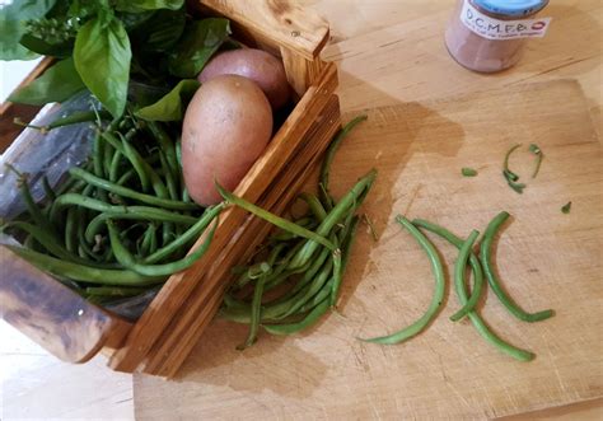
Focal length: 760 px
true length of the red potato at (x=223, y=135): 107 mm
distance from the pile of green beans at (x=297, y=258) to the curved green bean at (x=84, y=270): 180 mm
the wooden slat at (x=227, y=225) size along longest axis: 289 mm
the curved green bean at (x=84, y=270) span across: 12 mm
